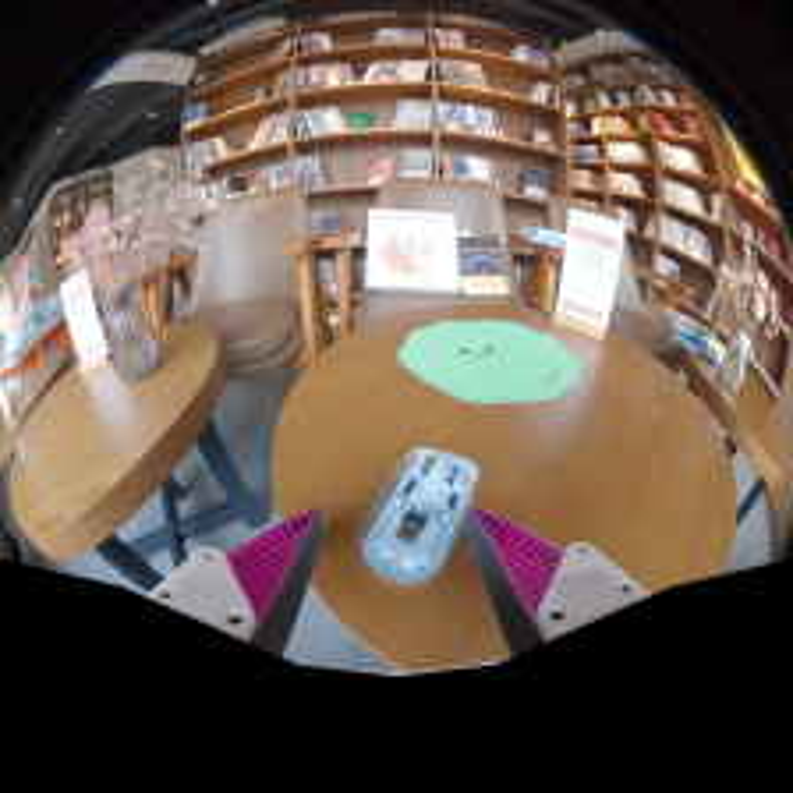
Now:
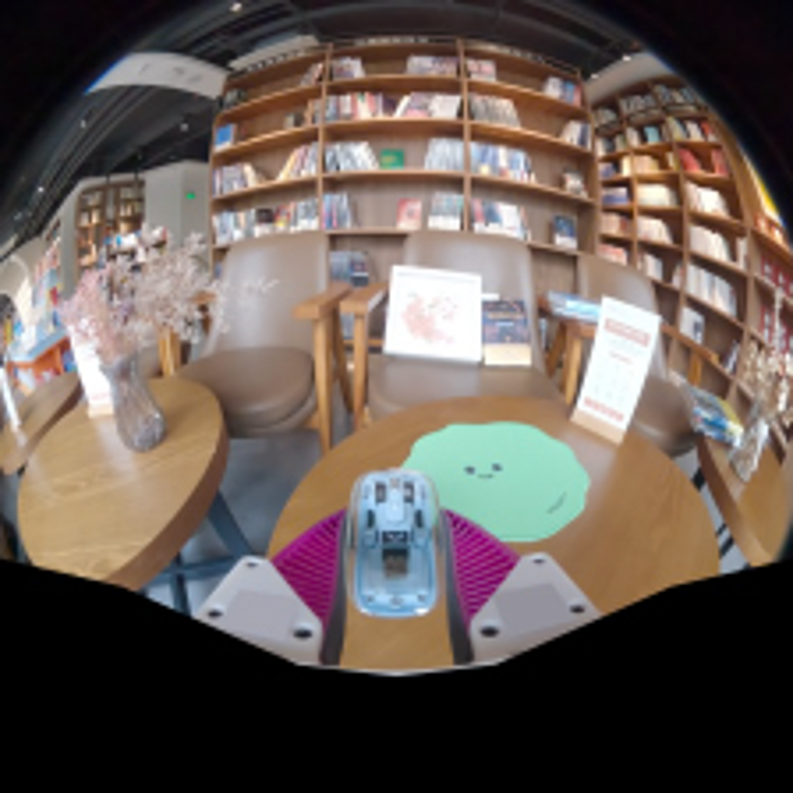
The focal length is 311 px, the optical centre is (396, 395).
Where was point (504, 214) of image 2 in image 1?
[473, 166]
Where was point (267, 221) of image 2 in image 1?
[239, 189]
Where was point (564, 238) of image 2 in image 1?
[535, 189]
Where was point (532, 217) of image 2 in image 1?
[502, 170]
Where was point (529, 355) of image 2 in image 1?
[505, 285]
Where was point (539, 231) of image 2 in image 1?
[510, 183]
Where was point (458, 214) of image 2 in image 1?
[428, 167]
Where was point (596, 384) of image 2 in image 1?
[572, 287]
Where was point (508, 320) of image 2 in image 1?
[483, 253]
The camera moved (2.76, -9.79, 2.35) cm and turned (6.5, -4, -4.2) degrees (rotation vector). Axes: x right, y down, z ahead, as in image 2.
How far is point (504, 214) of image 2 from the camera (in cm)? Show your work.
Same point in image 1: (473, 166)
Lens distortion: too large to triangulate
Depth: about 155.0 cm
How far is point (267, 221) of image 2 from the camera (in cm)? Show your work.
Same point in image 1: (239, 189)
Lens distortion: too large to triangulate
Depth: about 174.0 cm
